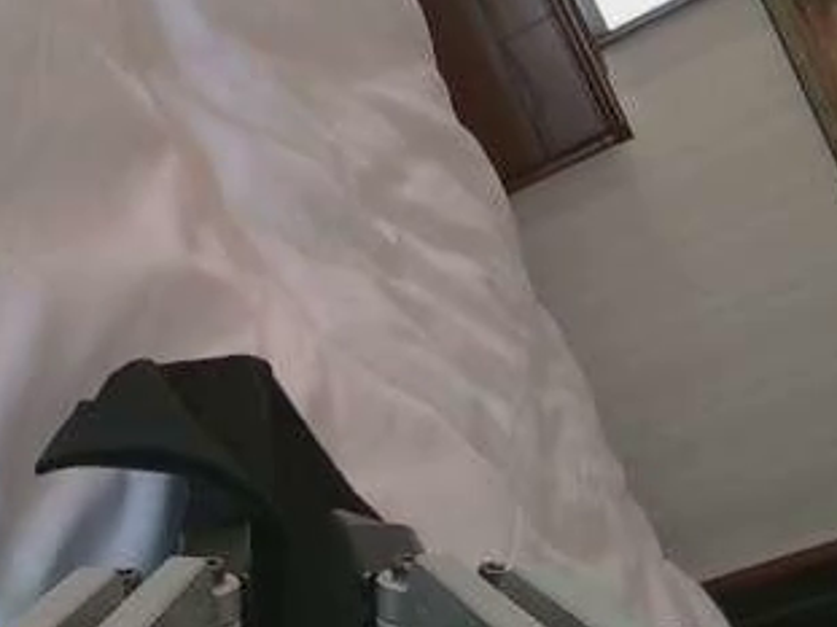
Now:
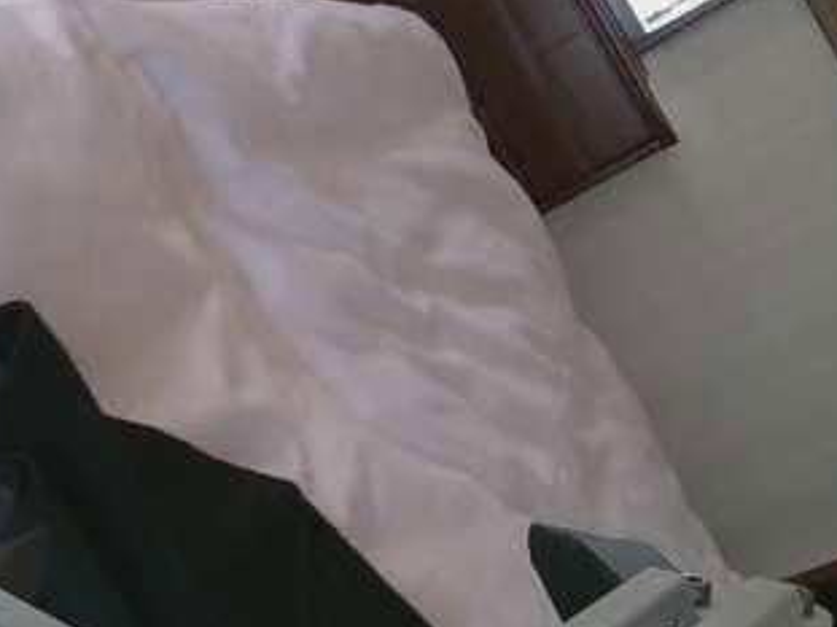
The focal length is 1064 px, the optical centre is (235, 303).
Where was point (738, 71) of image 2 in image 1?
[695, 73]
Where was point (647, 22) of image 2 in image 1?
[608, 18]
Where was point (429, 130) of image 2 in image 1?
[397, 73]
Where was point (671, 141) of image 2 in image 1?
[626, 136]
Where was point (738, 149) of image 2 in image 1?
[690, 152]
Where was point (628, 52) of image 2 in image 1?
[590, 45]
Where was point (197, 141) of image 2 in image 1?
[162, 1]
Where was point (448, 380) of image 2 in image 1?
[412, 311]
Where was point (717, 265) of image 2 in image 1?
[661, 266]
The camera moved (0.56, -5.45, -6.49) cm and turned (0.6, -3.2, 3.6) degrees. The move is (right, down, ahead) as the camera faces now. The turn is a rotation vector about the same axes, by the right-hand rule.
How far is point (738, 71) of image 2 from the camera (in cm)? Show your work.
Match in image 1: (695, 73)
Lens distortion: small
Without the rotation = (695, 73) rotated by (-0.6, 3.2, -3.6) degrees = (751, 48)
Disparity in y = 48 - 71 = -23 px
Pixels from centre = 48 - 303 = -255 px
Depth = (focal length × move down - pixels from centre × move ahead) / disparity = (1064 × (-5.45) - (-255) × (-6.49)) / (-23) = (-5798.8 - 1654.95) / (-23) = -7453.75 / (-23) = 324.1 cm
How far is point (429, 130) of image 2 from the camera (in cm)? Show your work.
Match in image 1: (397, 73)
Lens distortion: small
Without the rotation = (397, 73) rotated by (-0.6, 3.2, -3.6) degrees = (443, 71)
Disparity in y = 71 - 130 = -59 px
Pixels from centre = 71 - 303 = -232 px
Depth = (focal length × move down - pixels from centre × move ahead) / disparity = (1064 × (-5.45) - (-232) × (-6.49)) / (-59) = (-5798.8 - 1505.68) / (-59) = -7304.48 / (-59) = 123.8 cm
